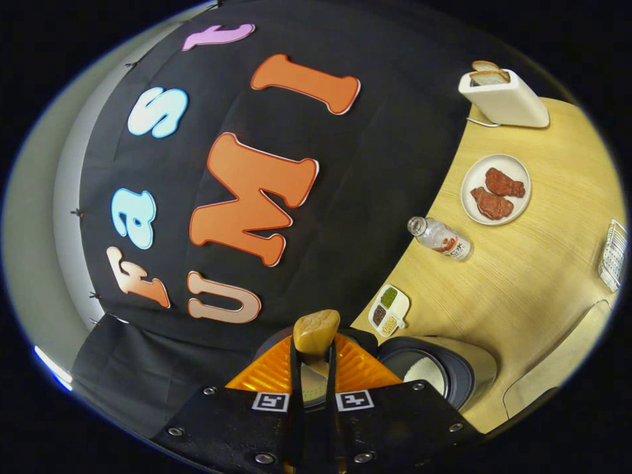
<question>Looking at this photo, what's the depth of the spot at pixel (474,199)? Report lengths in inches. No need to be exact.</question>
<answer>Roughly 17 inches from the viewpoint.</answer>
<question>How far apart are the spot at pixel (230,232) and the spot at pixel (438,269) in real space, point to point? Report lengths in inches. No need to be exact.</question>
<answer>Looks like 24 inches.</answer>
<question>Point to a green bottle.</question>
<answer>I don't see any green bottle in this image.</answer>
